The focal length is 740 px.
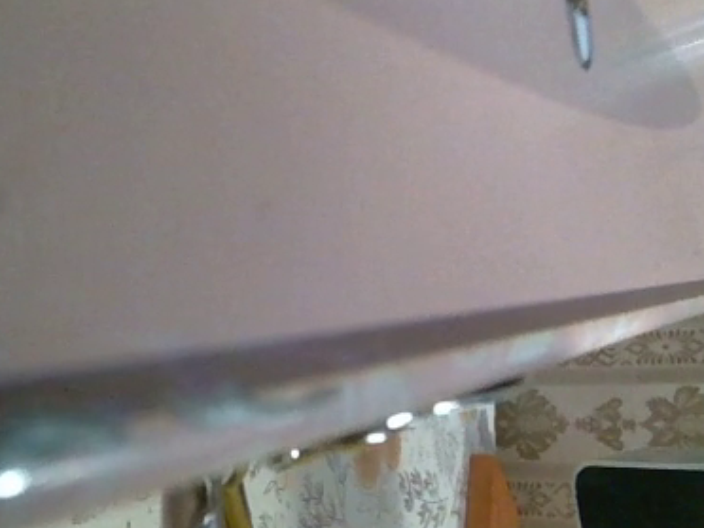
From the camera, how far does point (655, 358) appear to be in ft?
2.309

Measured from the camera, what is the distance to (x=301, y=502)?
0.923ft

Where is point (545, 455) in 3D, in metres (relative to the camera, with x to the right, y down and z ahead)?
(0.182, 0.182, 0.712)

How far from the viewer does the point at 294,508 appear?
27.5 centimetres

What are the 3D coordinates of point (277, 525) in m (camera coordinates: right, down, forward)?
(-0.027, 0.095, 0.260)

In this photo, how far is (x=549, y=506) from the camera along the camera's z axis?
2.289 feet

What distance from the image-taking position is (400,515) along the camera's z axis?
398 mm

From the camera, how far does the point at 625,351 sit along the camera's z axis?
71.3 centimetres

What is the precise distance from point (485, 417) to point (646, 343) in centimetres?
17.6

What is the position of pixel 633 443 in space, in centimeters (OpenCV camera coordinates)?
(25.2, 16.4, 69.0)

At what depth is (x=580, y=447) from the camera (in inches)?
27.70

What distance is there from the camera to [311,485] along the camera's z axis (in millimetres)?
291

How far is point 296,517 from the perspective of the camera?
10.88 inches
